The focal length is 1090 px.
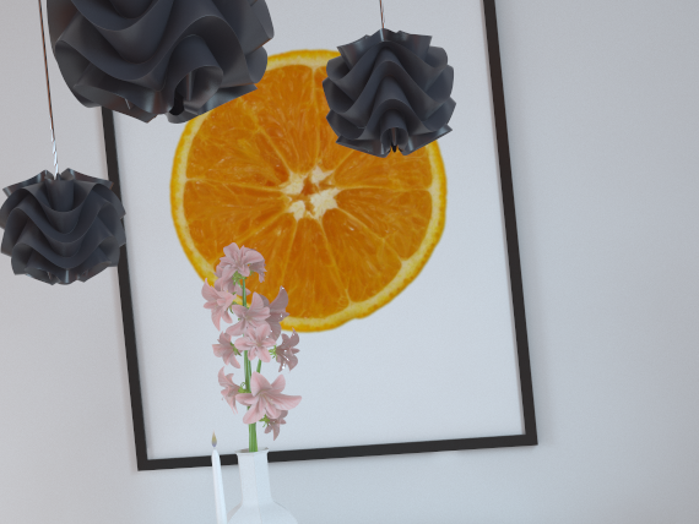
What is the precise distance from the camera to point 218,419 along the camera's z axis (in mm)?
2150

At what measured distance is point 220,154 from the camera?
2.15 meters

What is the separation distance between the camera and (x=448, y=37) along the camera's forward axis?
6.77 ft

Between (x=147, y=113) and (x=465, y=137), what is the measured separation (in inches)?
30.1

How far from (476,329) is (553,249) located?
0.68 feet

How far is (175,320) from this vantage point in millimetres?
2170

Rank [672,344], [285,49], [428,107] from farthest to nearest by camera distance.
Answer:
[285,49] → [672,344] → [428,107]

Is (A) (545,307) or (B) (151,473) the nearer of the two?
(A) (545,307)

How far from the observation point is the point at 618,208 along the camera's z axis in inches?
79.0

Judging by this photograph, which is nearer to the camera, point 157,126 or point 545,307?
point 545,307

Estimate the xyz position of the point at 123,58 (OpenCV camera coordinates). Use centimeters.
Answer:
(-29, -26, 139)

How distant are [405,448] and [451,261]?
369 millimetres

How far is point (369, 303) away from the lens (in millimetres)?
2090

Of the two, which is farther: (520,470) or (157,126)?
(157,126)

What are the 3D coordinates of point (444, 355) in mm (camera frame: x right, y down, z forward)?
(180, 178, 2058)

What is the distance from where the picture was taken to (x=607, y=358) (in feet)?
6.58

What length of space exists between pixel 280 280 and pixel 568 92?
65 cm

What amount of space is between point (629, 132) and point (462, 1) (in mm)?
395

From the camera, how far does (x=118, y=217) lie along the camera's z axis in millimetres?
1490

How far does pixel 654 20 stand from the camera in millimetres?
1997

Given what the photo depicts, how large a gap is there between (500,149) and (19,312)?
1.04m

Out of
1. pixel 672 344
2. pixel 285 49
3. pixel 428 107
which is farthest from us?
pixel 285 49

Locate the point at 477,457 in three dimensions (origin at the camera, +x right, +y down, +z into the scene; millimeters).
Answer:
(243, 372, 2055)
